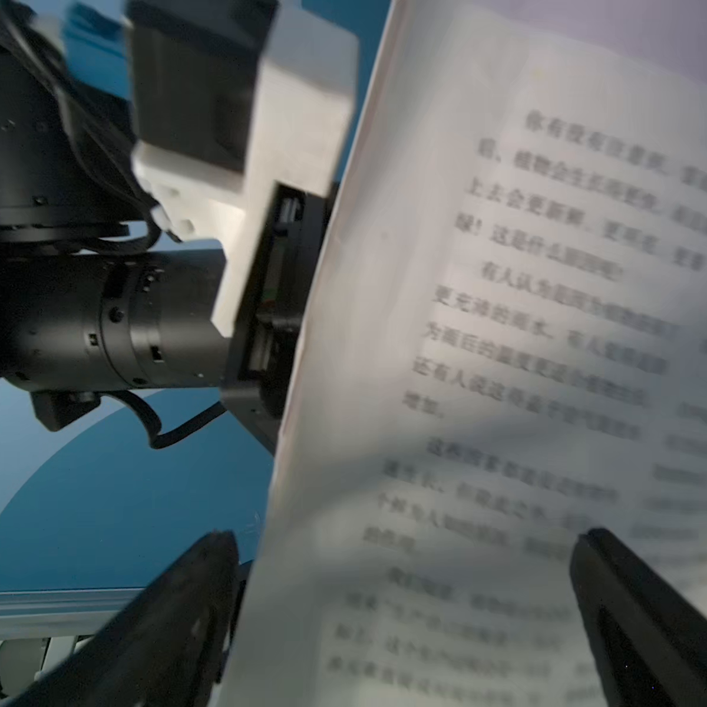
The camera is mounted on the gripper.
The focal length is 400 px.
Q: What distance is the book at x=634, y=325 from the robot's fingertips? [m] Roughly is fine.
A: The book at x=634, y=325 sits 0.08 m from the gripper's fingertips.
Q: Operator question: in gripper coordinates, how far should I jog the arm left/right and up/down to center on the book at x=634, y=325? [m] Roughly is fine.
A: Aligning the claw with the book at x=634, y=325 in the gripper's own frame takes 0.06 m to the right and 0.04 m up.
